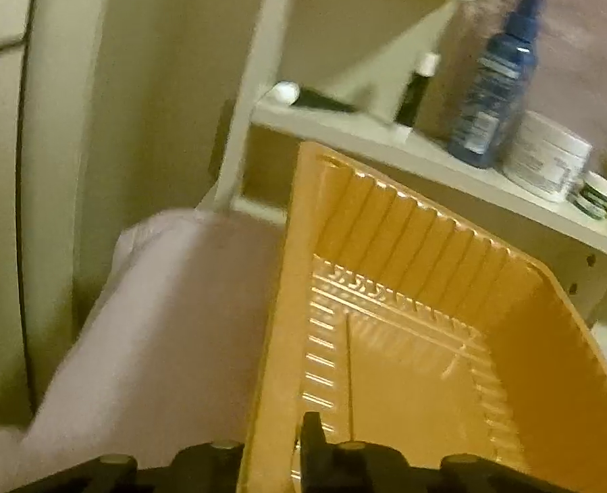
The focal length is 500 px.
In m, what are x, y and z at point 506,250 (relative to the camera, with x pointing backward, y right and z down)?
(-0.334, 0.143, 0.000)

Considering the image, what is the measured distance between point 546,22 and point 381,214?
225 millimetres

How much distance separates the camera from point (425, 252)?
1.095 ft

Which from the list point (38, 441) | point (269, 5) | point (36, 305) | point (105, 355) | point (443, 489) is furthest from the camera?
point (36, 305)

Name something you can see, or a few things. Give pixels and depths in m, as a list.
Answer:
- lilac cloth (142, 345): 0.251 m
- orange tray (414, 358): 0.288 m

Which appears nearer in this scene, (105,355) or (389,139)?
(105,355)

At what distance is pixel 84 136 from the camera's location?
42.2 centimetres

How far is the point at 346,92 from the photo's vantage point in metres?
0.418

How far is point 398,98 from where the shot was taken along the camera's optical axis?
413mm

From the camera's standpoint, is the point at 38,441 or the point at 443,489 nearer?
the point at 443,489

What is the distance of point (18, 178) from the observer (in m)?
0.439

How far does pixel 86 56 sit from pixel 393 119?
267 mm

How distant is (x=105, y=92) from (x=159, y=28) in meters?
0.078

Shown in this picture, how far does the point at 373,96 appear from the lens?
1.363 feet

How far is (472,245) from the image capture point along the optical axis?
1.090ft

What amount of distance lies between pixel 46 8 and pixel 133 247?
0.229m

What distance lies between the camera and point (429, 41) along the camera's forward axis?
1.278ft

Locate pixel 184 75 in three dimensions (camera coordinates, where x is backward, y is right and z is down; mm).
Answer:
(-428, -106, -156)
